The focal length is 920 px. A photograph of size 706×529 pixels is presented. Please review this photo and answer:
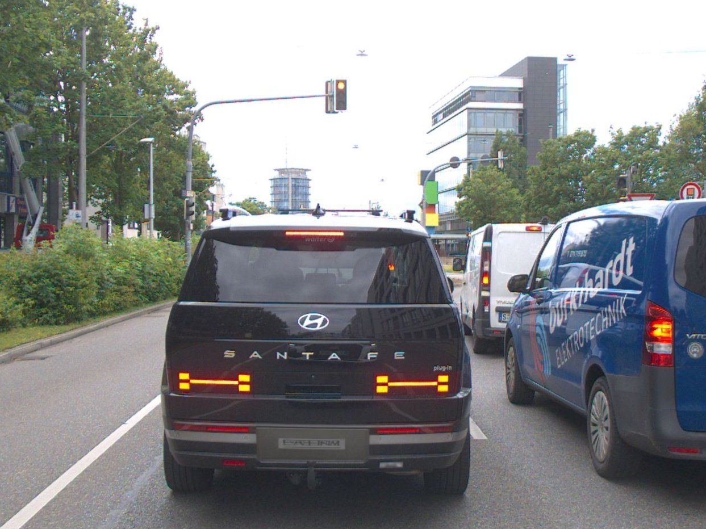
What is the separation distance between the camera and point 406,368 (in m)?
4.85

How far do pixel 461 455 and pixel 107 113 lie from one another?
39.1 meters

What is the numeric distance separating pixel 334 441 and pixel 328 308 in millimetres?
659

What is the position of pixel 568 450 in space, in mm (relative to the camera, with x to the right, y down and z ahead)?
(1697, 1394, 7235)

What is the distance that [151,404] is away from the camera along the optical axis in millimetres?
9252

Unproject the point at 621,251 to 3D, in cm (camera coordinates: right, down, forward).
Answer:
(189, -9, 648)

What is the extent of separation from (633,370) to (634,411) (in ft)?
0.93

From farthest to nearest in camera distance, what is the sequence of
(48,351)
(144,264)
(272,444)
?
(144,264) → (48,351) → (272,444)

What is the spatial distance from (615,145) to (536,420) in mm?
54231

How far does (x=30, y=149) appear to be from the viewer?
4838 cm

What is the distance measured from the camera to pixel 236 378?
4.89 m

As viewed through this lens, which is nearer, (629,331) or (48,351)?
(629,331)

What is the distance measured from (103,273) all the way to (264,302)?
51.2 ft

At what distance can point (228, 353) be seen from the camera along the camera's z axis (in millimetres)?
4908

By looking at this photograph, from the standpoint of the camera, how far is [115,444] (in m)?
7.28

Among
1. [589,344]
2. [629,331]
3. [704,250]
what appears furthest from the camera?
[589,344]

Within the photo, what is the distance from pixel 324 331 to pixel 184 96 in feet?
175

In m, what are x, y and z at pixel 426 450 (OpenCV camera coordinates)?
(0.39, 0.95, 4.90)

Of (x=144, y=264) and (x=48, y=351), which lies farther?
(x=144, y=264)

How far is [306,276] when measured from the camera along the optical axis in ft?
22.4

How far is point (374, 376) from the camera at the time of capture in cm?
502

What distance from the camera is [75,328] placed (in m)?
17.4

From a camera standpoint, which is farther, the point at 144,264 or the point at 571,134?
the point at 571,134
